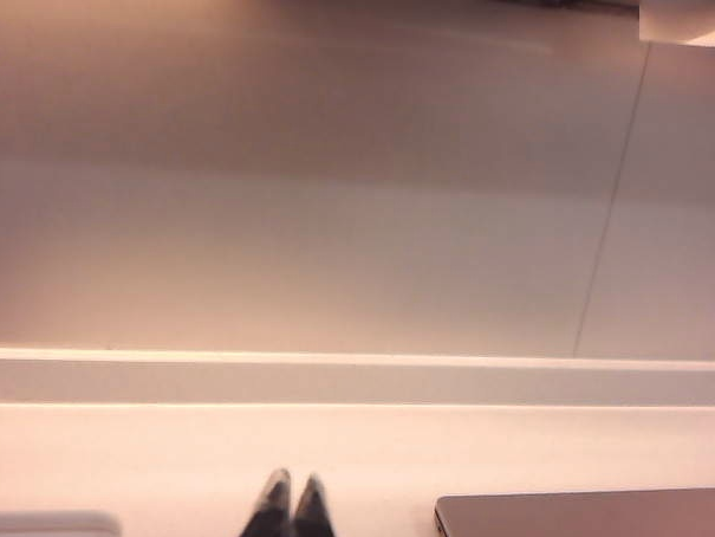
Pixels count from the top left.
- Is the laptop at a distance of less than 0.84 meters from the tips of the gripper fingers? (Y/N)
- Y
